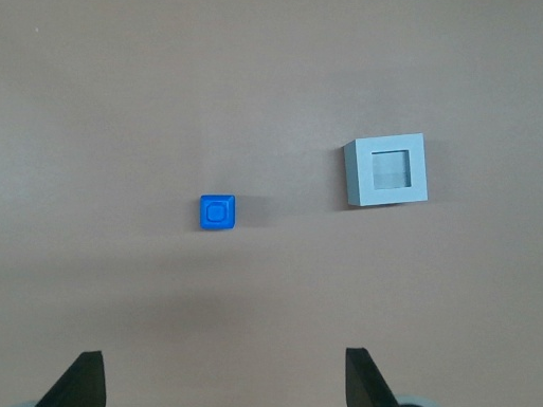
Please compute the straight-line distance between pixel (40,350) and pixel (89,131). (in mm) 358 mm
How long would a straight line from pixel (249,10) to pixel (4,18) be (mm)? 380 mm
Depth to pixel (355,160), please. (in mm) 563 mm
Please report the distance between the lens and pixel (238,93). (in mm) 624 mm
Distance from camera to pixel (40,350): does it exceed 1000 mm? no
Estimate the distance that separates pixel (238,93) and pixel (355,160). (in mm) 207 mm
